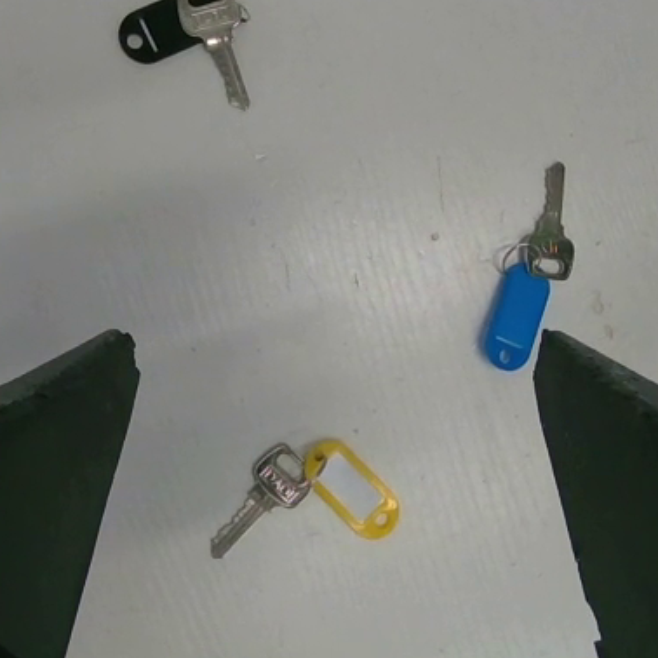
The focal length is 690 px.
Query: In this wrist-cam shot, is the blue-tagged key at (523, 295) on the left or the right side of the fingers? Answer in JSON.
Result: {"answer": "right"}
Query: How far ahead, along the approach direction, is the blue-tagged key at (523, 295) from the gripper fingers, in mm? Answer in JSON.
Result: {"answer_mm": 97}
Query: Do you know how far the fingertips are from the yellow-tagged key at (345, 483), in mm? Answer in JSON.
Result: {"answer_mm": 156}
